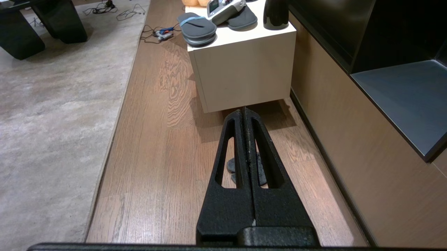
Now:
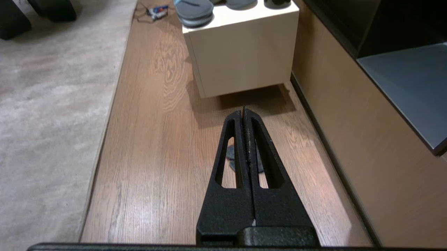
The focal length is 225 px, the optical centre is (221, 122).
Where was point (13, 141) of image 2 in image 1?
[21, 154]
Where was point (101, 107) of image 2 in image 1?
[108, 122]
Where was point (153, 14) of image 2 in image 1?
[160, 36]
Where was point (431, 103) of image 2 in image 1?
[421, 114]
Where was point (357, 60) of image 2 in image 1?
[350, 75]
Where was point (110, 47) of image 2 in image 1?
[118, 65]
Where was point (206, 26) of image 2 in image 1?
[209, 45]
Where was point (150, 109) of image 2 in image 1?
[154, 124]
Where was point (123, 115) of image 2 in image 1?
[128, 130]
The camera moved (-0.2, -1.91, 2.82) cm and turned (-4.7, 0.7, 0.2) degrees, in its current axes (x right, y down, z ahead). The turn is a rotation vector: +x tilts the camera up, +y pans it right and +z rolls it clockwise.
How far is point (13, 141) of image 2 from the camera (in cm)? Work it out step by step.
Match in image 1: (21, 154)
Lens distortion: small
Without the rotation = (21, 154) rotated by (4.7, -0.7, -0.2) degrees = (18, 136)
Shift in x = 18 - 13 = 5 px, too small to triangulate
Estimated depth: about 104.3 cm
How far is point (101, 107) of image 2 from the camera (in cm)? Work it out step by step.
Match in image 1: (108, 122)
Lens distortion: small
Without the rotation = (108, 122) rotated by (4.7, -0.7, -0.2) degrees = (104, 104)
Shift in x = 104 - 101 = 3 px, too small to triangulate
Estimated depth: about 112.0 cm
